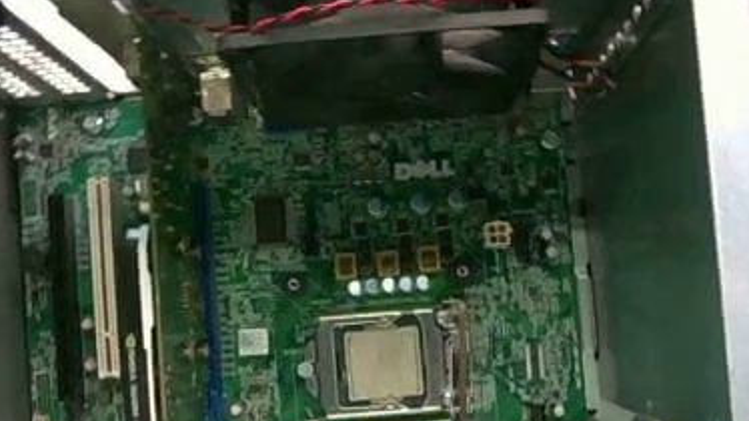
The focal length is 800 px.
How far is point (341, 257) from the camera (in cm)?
34.6
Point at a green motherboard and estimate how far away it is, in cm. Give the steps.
Pixel: (241, 283)
Edges: (30, 358), (580, 338)
Size in pixels = √((580 - 30)² + (358 - 338)²) = 550 px
Real size ≈ 24.2 cm
Depth = focal length × real size / size in pixels = 800 × 24.2 / 550 = 35.2 cm
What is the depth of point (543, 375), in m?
0.351
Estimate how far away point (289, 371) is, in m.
0.348
